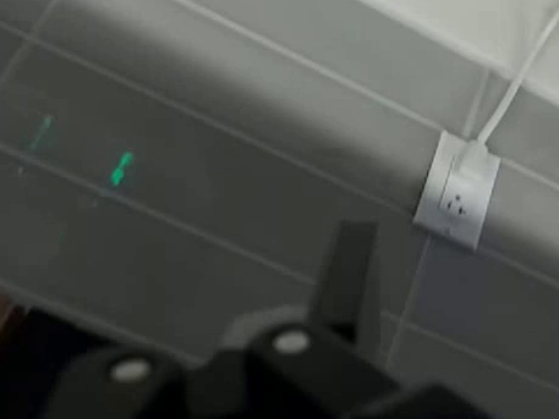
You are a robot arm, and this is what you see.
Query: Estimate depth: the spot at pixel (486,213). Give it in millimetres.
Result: ~906 mm
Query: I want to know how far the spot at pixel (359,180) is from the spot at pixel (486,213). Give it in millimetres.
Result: ~140 mm
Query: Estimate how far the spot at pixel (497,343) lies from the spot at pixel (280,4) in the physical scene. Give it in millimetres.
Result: ~408 mm
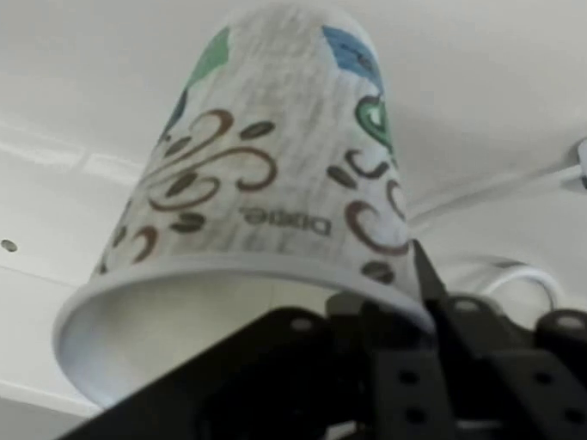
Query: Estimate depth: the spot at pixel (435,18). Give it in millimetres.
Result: ~356 mm
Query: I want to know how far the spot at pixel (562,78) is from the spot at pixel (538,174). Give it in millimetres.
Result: ~72 mm
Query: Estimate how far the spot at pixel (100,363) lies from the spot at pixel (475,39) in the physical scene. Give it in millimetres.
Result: ~292 mm
